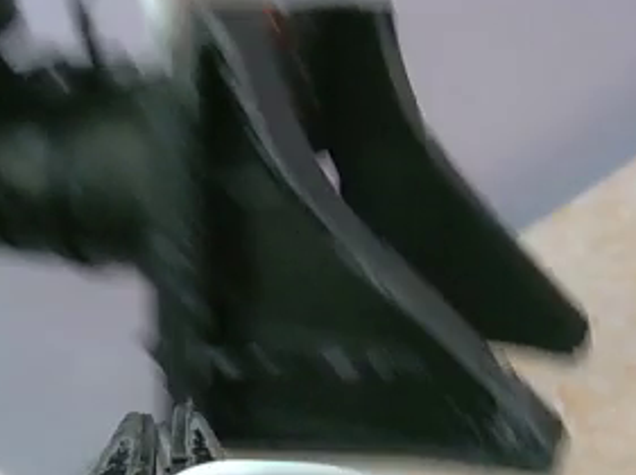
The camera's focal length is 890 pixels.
Between point (630, 78) and point (465, 460), the more distant from the lens is point (630, 78).
The distance from point (453, 152) to point (465, 460) is 67 cm.
The depth at point (505, 392) is 19 cm.
Measured from the camera, point (64, 446) is 83 cm away.
